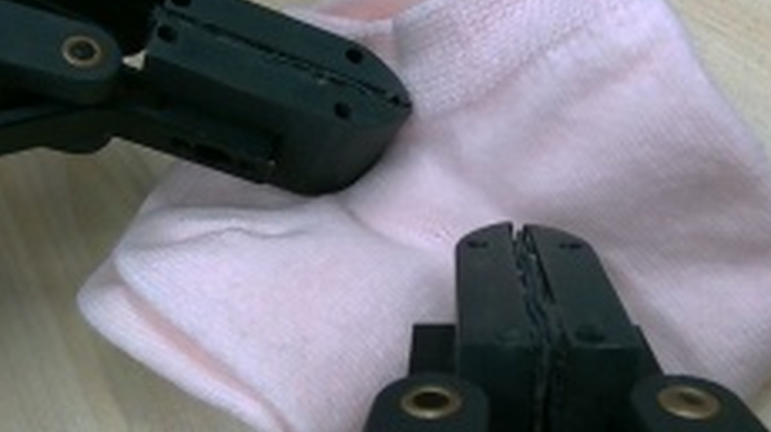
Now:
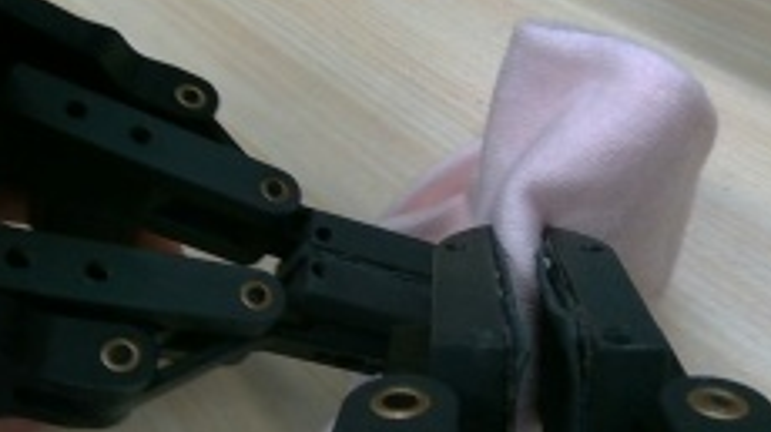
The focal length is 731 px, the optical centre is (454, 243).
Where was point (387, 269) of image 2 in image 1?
moved
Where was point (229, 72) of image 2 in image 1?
out of view
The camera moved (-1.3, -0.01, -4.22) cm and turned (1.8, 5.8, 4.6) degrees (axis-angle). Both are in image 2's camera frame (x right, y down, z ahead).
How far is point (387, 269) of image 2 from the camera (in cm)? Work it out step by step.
In image 1: it moved, so can't triangulate
Depth by eye ≈ 12.8 cm
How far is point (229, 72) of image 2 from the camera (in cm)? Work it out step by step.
In image 1: out of view, so can't triangulate
Depth by eye ≈ 21.8 cm
